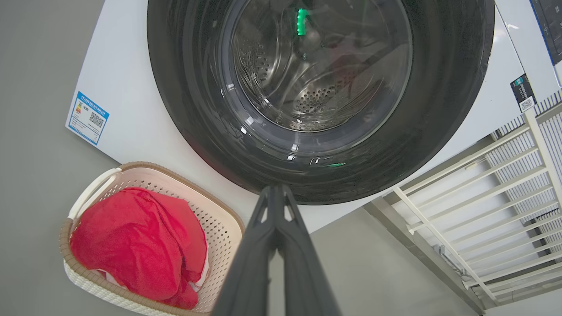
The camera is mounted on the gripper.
**Which one is less deep in the scene, the surface at (521, 309) or the perforated steel drum seen at (320, 98)? Format: JSON**
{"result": "perforated steel drum seen at (320, 98)"}

**Work out how far the surface at (447, 230) is from the camera's viewpoint. (in centimeters) Format: JSON**
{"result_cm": 150.1}

**Tell me the depth offset from the surface at (151, 287) to the surface at (197, 237). (in centimeters) Format: JSON**
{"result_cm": 7.6}

**What's the camera's distance to the surface at (423, 277)? (in centimeters) Format: JSON**
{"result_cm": 152.1}

**Where along the depth axis is the surface at (263, 99), counting from the camera? (in centimeters) Format: JSON**
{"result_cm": 40.1}

**Range to the surface at (298, 168)? (in centimeters) Format: JSON**
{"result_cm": 41.3}

